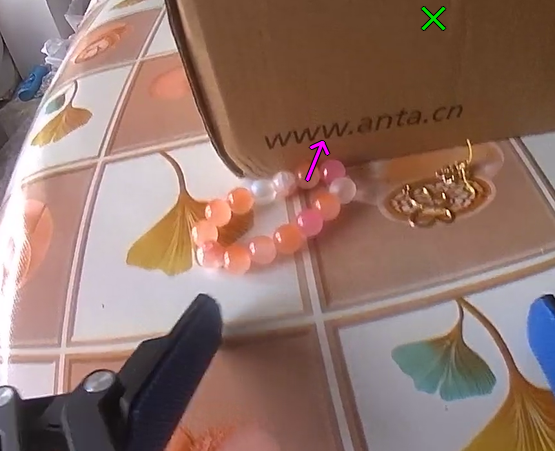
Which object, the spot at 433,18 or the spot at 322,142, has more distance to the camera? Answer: The spot at 322,142
